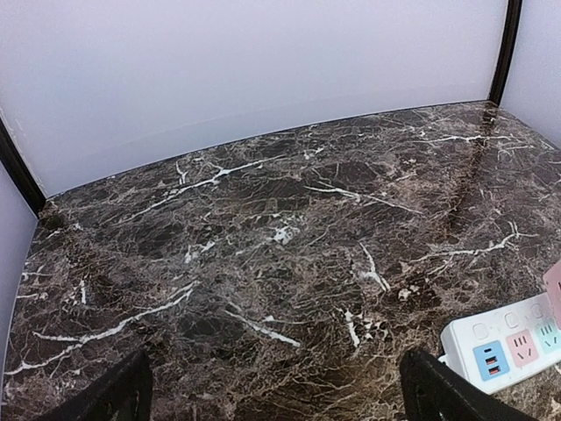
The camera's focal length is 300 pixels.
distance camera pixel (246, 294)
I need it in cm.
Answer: Roughly 31.0 centimetres.
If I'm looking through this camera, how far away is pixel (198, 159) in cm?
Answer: 50.6 centimetres, roughly.
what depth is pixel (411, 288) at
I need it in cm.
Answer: 29.6 centimetres, roughly.
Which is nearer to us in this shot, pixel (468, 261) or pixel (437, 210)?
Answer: Pixel (468, 261) is closer to the camera.
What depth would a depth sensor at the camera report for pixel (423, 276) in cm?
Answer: The camera is 30.3 centimetres from pixel (423, 276).
